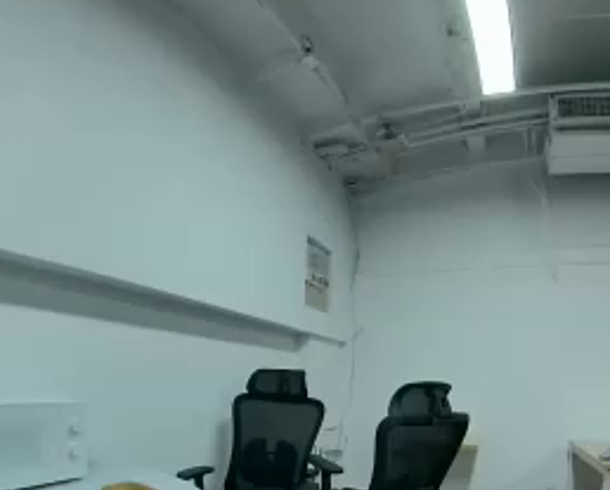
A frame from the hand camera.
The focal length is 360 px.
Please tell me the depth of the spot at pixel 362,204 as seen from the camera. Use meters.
3.78 metres

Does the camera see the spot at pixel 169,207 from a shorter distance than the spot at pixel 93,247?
no

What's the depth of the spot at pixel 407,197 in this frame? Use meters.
3.58 metres

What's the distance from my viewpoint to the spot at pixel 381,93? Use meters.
2.72 metres

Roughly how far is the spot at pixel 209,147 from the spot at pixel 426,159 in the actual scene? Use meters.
2.24 metres

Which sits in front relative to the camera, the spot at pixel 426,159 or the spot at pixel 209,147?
the spot at pixel 209,147

